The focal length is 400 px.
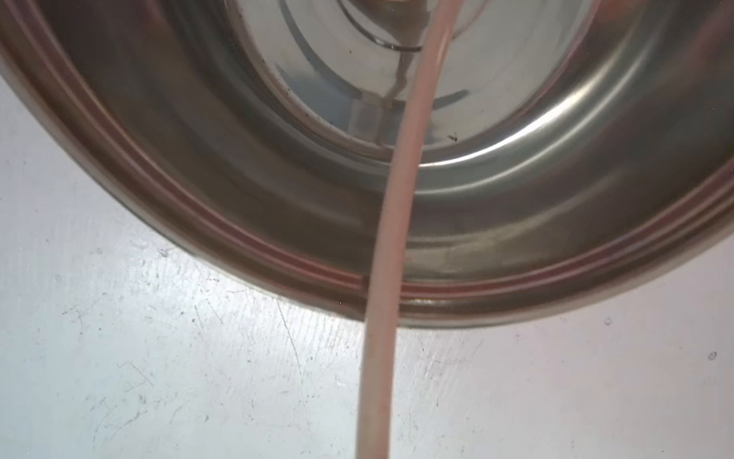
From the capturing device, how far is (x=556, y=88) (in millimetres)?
213

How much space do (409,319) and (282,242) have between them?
0.046 m

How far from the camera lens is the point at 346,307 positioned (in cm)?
12.0

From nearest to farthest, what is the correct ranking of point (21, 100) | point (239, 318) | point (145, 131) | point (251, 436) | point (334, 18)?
1. point (21, 100)
2. point (145, 131)
3. point (334, 18)
4. point (239, 318)
5. point (251, 436)

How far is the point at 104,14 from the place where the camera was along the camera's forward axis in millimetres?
145

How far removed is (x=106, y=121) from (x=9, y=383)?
0.250 metres

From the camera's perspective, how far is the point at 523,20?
8.24 inches

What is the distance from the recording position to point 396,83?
216 mm

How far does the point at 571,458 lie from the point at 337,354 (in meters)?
0.184

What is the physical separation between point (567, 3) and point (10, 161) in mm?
306

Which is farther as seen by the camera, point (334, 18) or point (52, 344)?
point (52, 344)

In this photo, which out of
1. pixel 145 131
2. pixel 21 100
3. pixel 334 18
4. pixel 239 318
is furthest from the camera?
pixel 239 318

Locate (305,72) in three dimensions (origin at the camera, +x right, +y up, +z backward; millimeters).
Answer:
(-31, 74, -216)

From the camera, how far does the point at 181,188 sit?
0.124 meters

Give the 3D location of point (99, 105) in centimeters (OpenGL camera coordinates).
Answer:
(-7.7, 3.3, -12.2)

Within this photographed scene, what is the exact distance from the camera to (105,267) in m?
0.246

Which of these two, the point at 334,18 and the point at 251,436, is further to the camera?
the point at 251,436

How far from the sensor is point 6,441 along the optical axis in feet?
0.909

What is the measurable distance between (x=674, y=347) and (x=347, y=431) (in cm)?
22.4

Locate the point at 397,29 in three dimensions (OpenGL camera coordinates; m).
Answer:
(0.016, 0.093, -0.211)

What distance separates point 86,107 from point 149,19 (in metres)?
0.065

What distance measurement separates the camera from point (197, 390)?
0.870ft

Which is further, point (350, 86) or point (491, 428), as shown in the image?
point (491, 428)
